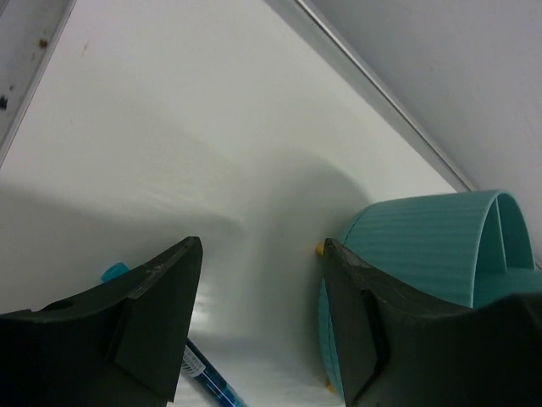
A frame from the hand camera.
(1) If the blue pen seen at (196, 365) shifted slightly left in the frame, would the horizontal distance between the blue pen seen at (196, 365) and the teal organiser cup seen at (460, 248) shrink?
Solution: no
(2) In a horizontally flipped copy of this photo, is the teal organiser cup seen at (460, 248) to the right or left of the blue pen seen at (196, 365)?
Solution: left
